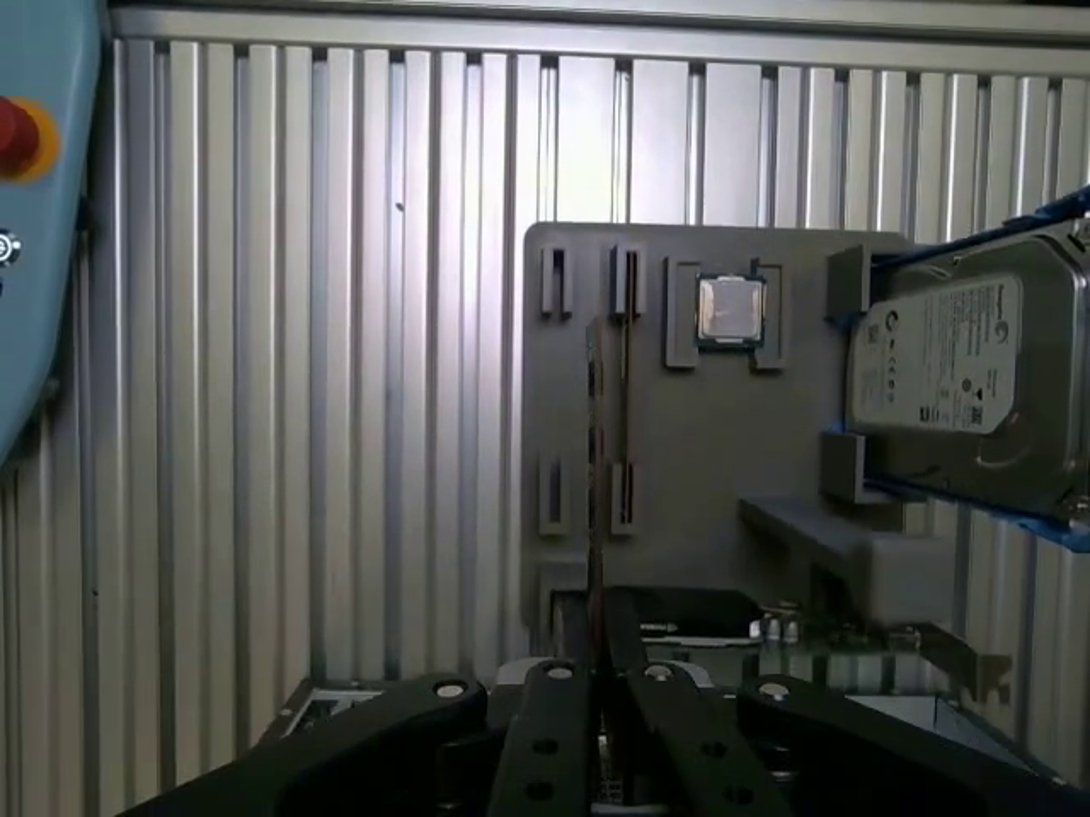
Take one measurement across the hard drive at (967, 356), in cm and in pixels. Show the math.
Real size: about 9.8 cm
Edge pixels: (967, 251), (967, 499)
Size in the image = 499 - 251 = 248 px
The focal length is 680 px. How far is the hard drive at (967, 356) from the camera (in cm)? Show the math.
Depth = focal length * real size / size in the image = 680 * 9.8 / 248 = 26.9 cm
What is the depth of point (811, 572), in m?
0.360
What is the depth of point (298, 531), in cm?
35.3
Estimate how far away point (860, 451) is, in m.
0.322
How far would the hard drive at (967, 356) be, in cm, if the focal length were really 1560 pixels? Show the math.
Depth = focal length * real size / size in the image = 1560 * 9.8 / 248 = 61.6 cm
